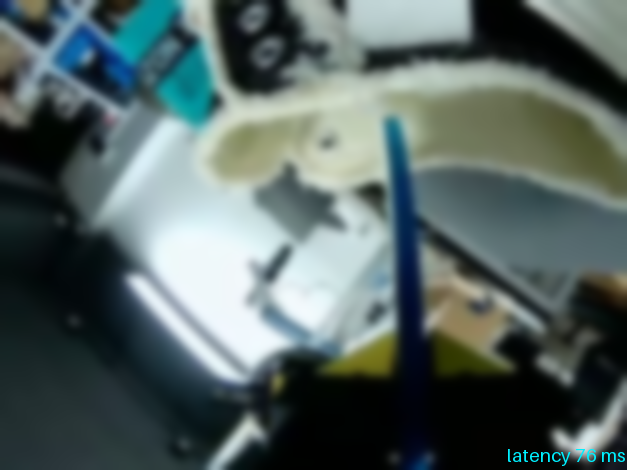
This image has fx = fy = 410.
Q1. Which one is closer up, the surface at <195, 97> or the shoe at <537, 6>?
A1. the shoe at <537, 6>

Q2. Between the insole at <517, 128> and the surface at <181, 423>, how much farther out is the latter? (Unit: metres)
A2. 3.322 metres

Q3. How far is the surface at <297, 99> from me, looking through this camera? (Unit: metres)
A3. 0.103 metres

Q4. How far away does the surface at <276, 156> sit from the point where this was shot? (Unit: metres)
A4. 0.173 metres

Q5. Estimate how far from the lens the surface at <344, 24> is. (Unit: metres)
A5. 0.102 metres

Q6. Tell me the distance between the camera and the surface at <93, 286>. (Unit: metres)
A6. 3.743 metres

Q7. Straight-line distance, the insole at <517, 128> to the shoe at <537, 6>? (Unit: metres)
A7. 0.056 metres

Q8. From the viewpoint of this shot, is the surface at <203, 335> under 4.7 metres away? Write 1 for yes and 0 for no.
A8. 1

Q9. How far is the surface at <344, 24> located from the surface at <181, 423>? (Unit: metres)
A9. 4.028 metres

